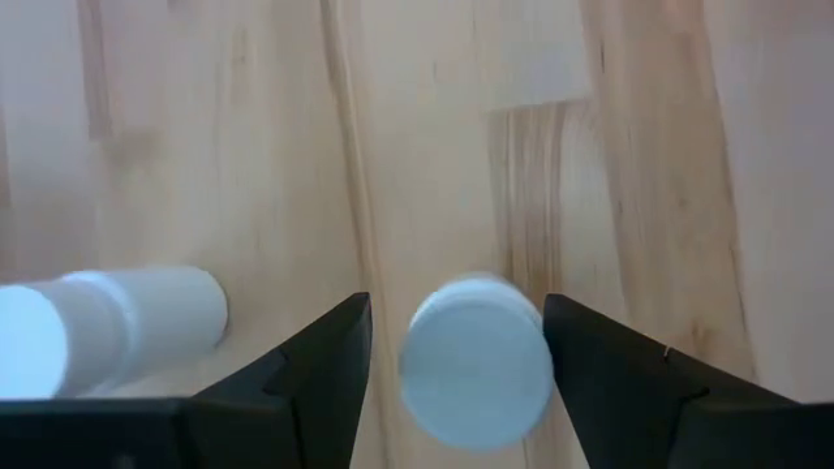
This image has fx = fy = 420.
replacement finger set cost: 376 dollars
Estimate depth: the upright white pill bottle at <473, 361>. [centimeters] That's 11.1 cm.
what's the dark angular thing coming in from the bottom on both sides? the gripper's fingers
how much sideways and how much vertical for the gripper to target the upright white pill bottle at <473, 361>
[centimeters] Approximately 0.4 cm right and 1.3 cm down.
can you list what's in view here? two white capped containers, a wooden surface, black gripper fingers
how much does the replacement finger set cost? 376 dollars
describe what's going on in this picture a black gripper is seen from above a pale wooden surface, with its two fingers on either side of a white, round-topped container. another white container is off to the left, partly hidden by the gripper and cut off by the edge of the photo.
